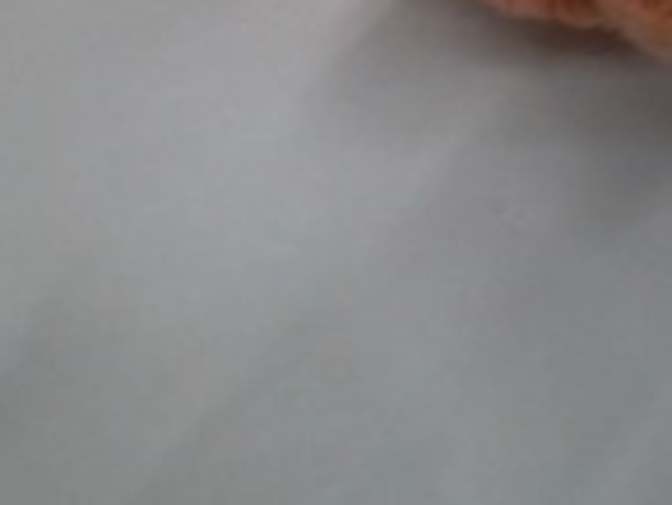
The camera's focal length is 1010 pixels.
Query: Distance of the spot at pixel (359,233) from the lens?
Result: I'd say 0.139 m.
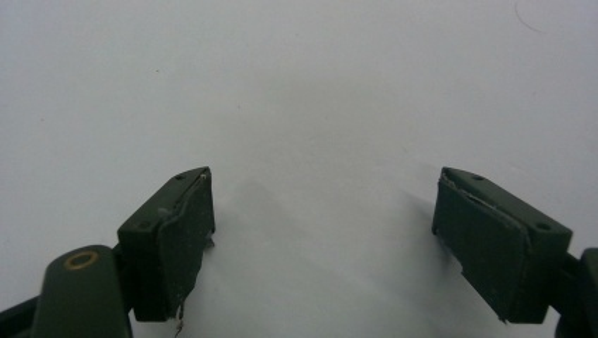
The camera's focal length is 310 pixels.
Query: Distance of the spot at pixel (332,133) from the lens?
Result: I'd say 0.137 m.
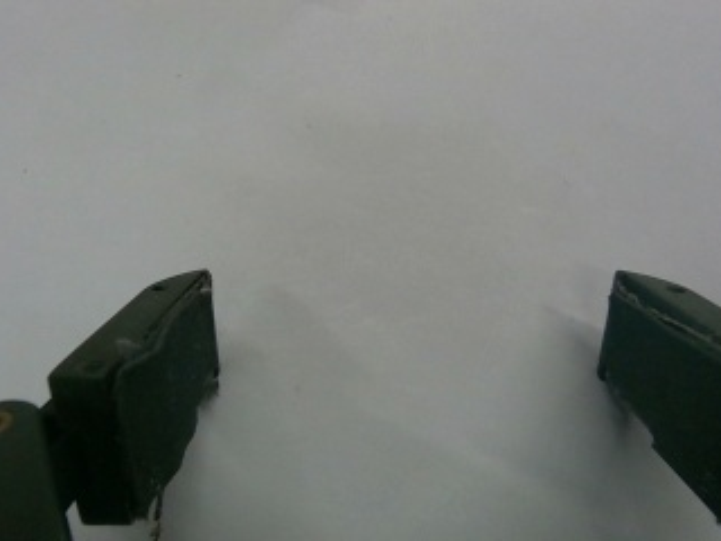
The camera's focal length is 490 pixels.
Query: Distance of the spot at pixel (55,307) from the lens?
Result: I'd say 0.122 m.
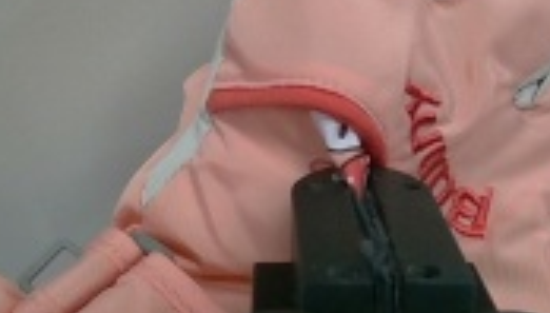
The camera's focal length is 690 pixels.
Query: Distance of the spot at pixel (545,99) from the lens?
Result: I'd say 0.132 m.
